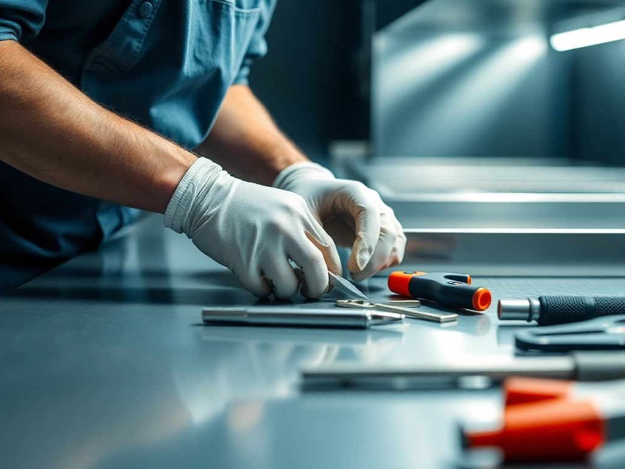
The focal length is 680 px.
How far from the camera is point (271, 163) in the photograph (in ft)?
4.82

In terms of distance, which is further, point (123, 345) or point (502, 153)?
point (502, 153)

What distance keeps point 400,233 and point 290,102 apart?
105 inches

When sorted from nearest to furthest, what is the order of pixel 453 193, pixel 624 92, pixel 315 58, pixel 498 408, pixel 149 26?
pixel 498 408
pixel 149 26
pixel 453 193
pixel 624 92
pixel 315 58

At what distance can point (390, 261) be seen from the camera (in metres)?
1.00

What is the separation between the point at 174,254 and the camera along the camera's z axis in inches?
50.6

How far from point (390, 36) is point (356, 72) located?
2.17 ft

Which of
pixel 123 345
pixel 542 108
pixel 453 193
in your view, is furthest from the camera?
pixel 542 108

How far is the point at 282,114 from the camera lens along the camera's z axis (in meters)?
3.61

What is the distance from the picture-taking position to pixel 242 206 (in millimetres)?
928

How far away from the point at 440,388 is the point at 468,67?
2.45 meters

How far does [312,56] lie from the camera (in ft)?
11.6

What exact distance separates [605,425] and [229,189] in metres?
0.66

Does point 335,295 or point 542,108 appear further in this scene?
point 542,108

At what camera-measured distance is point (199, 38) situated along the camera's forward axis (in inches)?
48.5

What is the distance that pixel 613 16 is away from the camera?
2115 millimetres

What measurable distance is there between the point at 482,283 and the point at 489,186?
105cm

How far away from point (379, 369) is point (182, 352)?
0.23 meters

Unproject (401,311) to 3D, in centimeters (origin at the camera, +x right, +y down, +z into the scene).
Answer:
(11, 9, 80)

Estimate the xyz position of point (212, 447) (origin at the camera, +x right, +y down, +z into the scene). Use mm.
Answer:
(-68, 145, 465)

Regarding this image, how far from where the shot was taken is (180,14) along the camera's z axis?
3.80ft

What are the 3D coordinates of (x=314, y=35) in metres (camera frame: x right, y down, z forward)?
(0.01, -1.03, 3.50)

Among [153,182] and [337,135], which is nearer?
[153,182]
